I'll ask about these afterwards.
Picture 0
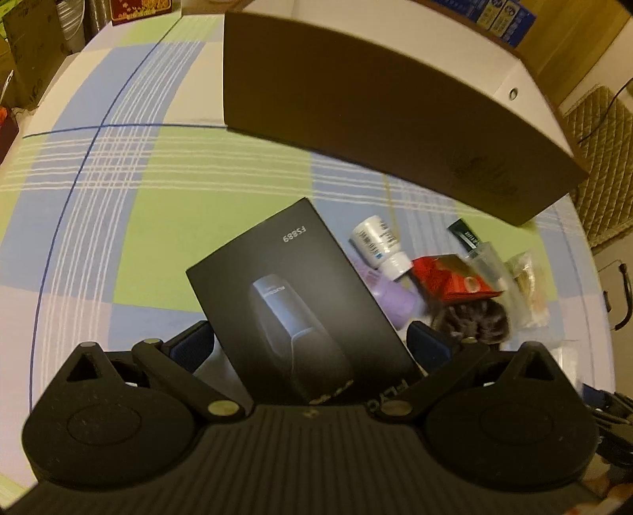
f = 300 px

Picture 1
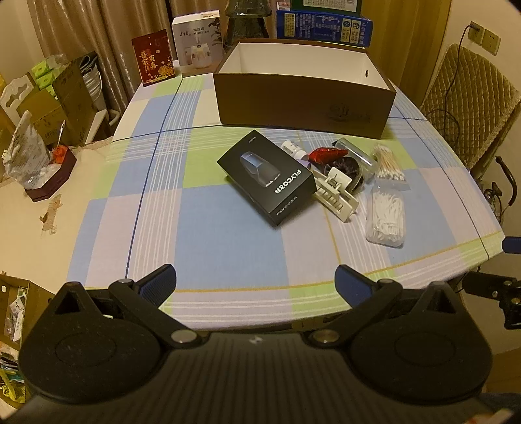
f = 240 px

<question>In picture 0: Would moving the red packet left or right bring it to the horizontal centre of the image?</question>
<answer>Left.</answer>
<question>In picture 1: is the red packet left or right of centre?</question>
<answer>Left.</answer>
